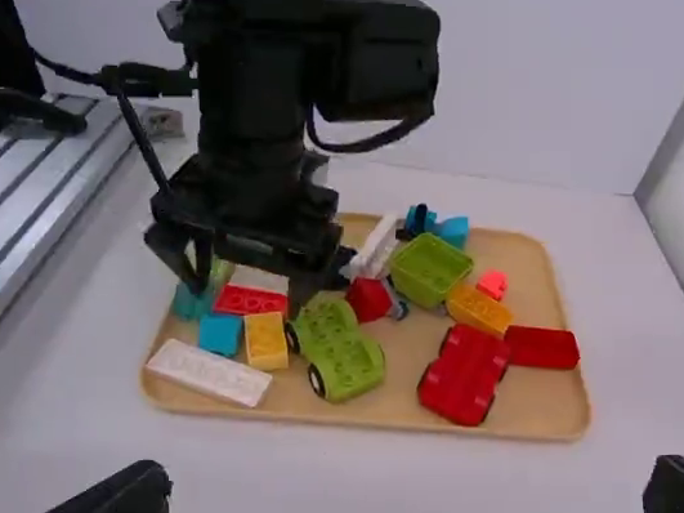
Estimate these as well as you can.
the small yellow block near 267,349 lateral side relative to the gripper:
left
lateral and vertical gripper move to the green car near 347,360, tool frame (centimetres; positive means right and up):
-5.2, -15.5
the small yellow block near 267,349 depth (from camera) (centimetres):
42.1
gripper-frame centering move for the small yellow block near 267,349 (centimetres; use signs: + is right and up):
-11.9, -14.8
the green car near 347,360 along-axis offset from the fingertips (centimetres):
28.7
